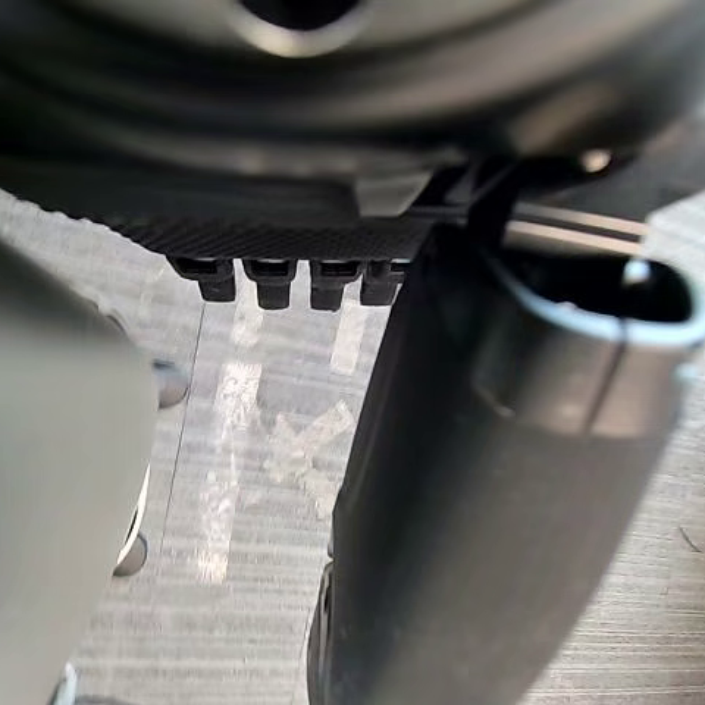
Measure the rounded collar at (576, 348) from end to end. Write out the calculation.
Physical span ≈ 1.9 cm
Edges: (568, 434), (585, 257)
Apparent span = √((585 − 568)² + (434 − 257)²) = 178 px
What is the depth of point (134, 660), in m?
0.611
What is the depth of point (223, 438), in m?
0.627
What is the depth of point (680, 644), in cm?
90.5
